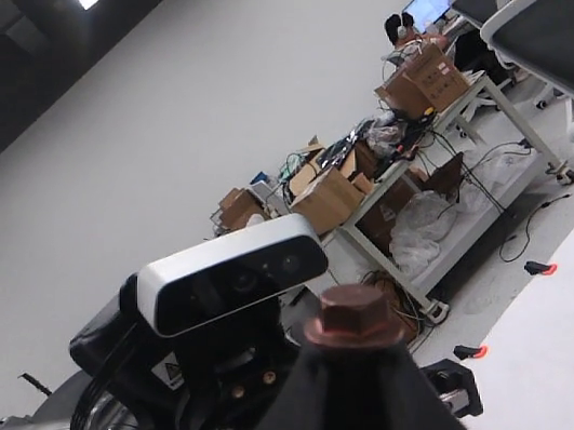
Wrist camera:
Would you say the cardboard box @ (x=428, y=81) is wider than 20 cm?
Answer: yes
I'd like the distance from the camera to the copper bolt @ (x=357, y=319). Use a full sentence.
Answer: The distance from the camera to the copper bolt @ (x=357, y=319) is 10.1 cm.
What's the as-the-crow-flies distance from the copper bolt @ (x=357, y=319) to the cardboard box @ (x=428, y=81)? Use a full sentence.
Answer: The distance from the copper bolt @ (x=357, y=319) to the cardboard box @ (x=428, y=81) is 238.9 cm.
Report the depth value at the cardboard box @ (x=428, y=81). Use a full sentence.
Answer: Seen from the camera, the cardboard box @ (x=428, y=81) lies at a depth of 235.7 cm.
